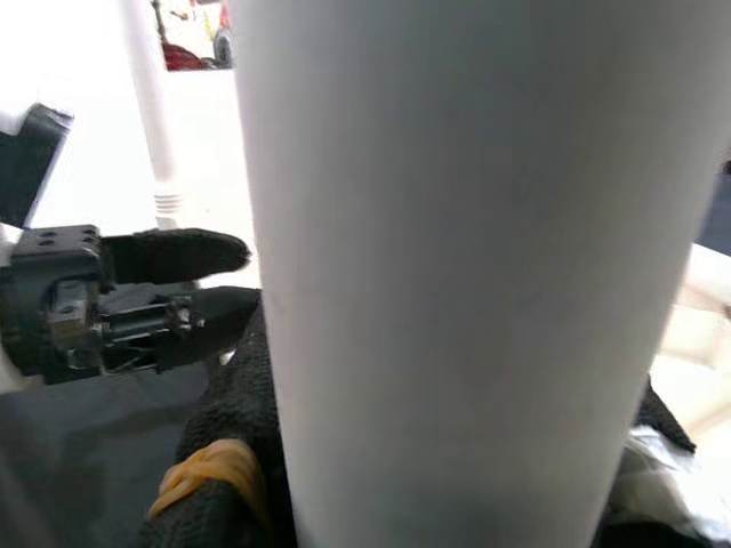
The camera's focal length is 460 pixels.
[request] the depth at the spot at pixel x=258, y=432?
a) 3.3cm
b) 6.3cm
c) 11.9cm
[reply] b
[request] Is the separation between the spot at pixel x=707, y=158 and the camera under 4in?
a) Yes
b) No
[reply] a
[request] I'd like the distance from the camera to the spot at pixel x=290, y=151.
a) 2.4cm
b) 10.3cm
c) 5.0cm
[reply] c
